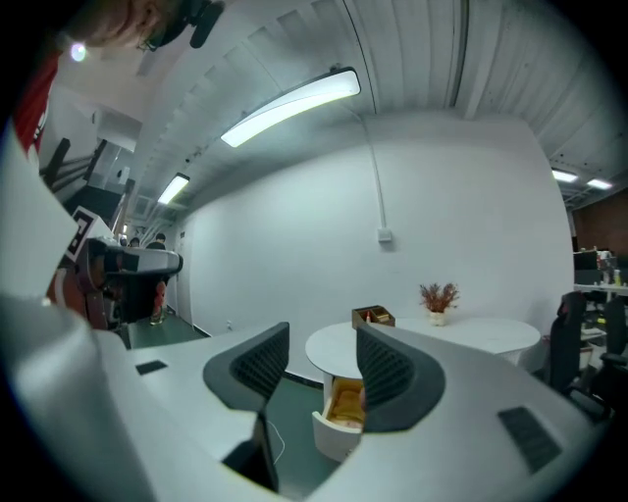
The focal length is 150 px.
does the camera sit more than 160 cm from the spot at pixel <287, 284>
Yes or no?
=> no
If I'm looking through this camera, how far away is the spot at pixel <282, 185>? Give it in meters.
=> About 1.445 m.
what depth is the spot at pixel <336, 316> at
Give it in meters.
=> 1.061 m from the camera.
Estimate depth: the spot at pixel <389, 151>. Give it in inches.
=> I'd say 40.8 in.
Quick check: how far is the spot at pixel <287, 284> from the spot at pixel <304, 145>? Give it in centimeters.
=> Around 145.0 cm, point to point.
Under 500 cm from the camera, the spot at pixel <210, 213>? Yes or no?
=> yes
